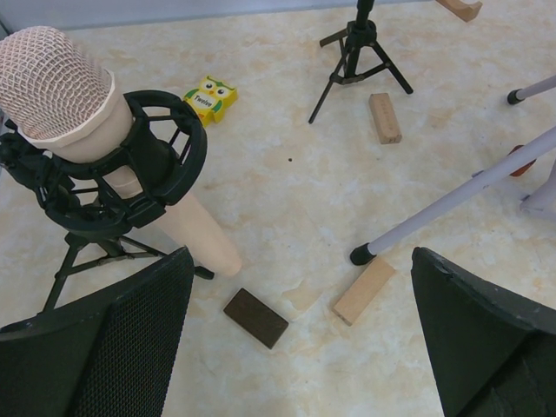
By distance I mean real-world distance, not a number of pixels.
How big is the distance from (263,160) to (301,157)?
0.157 feet

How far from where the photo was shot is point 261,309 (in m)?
0.373

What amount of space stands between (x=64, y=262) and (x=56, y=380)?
1.046 feet

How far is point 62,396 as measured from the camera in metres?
0.070

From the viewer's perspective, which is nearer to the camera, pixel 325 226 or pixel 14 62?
pixel 14 62

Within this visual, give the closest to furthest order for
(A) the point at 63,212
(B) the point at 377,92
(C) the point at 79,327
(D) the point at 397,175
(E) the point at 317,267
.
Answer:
1. (C) the point at 79,327
2. (A) the point at 63,212
3. (E) the point at 317,267
4. (D) the point at 397,175
5. (B) the point at 377,92

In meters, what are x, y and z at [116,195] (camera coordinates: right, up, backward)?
(-0.080, 0.007, -0.193)

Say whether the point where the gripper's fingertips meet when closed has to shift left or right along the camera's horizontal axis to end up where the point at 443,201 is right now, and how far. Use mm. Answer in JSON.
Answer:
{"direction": "right", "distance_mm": 135}

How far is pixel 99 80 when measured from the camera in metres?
0.175

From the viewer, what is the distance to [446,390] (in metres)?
0.111

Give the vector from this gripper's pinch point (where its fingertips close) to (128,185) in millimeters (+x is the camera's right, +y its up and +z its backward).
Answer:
(-88, 31, -52)

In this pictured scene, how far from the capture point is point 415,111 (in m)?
0.506

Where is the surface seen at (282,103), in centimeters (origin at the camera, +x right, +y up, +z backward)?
(0.7, 14.3, -51.4)

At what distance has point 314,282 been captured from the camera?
0.398 meters

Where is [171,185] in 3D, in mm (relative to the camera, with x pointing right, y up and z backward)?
(-54, 12, -194)

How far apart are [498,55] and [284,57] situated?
0.334m

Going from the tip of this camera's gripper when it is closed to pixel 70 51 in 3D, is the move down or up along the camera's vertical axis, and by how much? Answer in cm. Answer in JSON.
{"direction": "up", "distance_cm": 8.6}

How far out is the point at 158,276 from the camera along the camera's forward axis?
0.116 metres

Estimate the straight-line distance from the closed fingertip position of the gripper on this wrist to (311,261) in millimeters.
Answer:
264

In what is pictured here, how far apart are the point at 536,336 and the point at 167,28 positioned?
25.13 inches

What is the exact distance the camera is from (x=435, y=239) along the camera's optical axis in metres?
0.419

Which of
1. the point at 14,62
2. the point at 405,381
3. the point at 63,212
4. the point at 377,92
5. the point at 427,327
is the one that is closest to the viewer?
the point at 427,327

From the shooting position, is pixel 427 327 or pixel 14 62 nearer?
pixel 427 327

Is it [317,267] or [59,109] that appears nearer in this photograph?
[59,109]

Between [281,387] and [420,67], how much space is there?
47.6 cm

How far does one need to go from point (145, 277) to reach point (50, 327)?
37 mm

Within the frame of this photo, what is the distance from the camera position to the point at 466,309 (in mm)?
97
